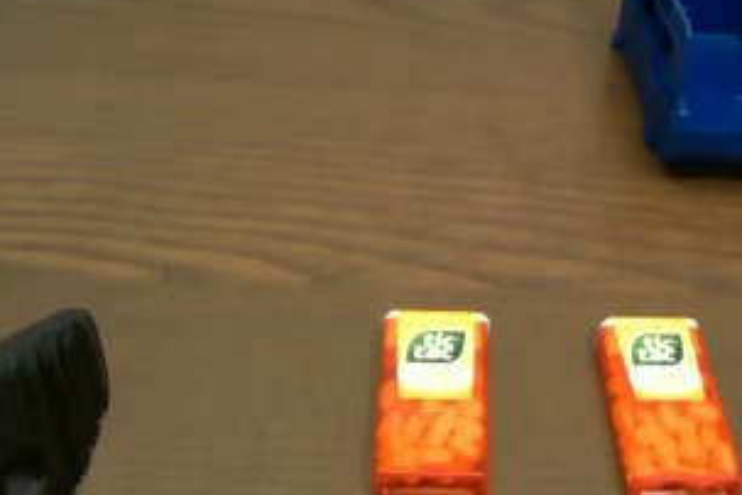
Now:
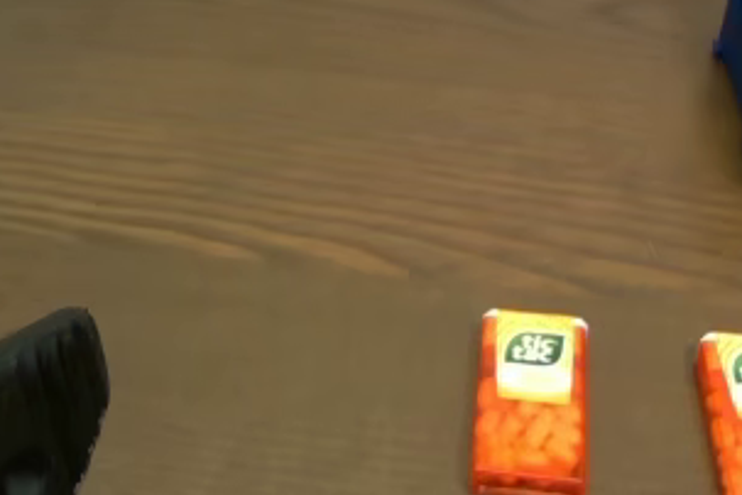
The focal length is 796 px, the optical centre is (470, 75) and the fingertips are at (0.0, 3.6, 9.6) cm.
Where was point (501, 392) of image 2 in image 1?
[402, 393]
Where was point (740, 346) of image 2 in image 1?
[638, 329]
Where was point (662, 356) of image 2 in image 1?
[564, 344]
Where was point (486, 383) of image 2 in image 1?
[387, 385]
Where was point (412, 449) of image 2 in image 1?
[313, 458]
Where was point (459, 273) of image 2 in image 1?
[360, 276]
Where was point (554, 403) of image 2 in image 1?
[456, 399]
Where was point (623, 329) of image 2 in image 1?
[525, 321]
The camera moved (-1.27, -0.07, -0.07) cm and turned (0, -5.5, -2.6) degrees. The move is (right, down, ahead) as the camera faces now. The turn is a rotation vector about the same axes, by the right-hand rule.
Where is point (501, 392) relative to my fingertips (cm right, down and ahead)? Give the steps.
In image 1: (402, 393)
Lens distortion: small
Corrected for the turn = (402, 393) rotated by (0, 5.5, 2.6) degrees = (464, 390)
Disparity in x = 464 - 501 = -37 px
Pixels from centre = 464 - 470 = -6 px
Depth = (focal length × move right - pixels from centre × move ahead) / disparity = (796 × (-1.27) - (-6) × (-0.07)) / (-37) = (-1010.92 - 0.42) / (-37) = -1011.34 / (-37) = 27.3 cm
Right of the camera = (x - centre x) × depth / focal length = (501 - 470) × 27.3 / 796 = 1.1 cm
Down from the camera = (y - centre y) × depth / focal length = (392 - 75) × 27.3 / 796 = 10.9 cm
From the fingertips = (right, down, depth) - fingertips = (1.1, 10.9, 27.3) - (0.0, 3.6, 9.6) = (1.1, 7.3, 17.7) cm
Would the fingertips close on that exact spot? no
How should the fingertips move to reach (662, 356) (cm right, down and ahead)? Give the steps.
In image 1: (564, 344)
Lens distortion: small
Corrected for the turn = (564, 344) rotated by (0, 5.5, 2.6) degrees = (630, 354)
Disparity in x = 630 - 662 = -32 px
Pixels from centre = 630 - 470 = 160 px
Depth = (focal length × move right - pixels from centre × move ahead) / disparity = (796 × (-1.27) - 160 × (-0.07)) / (-32) = (-1010.92 - (-11.2)) / (-32) = -999.72 / (-32) = 31.2 cm
Right of the camera = (x - centre x) × depth / focal length = (662 - 470) × 31.2 / 796 = 7.5 cm
Down from the camera = (y - centre y) × depth / focal length = (356 - 75) × 31.2 / 796 = 11.0 cm
From the fingertips = (right, down, depth) - fingertips = (7.5, 11.0, 31.2) - (0.0, 3.6, 9.6) = (7.5, 7.4, 21.6) cm
Would the fingertips close on that exact spot? no
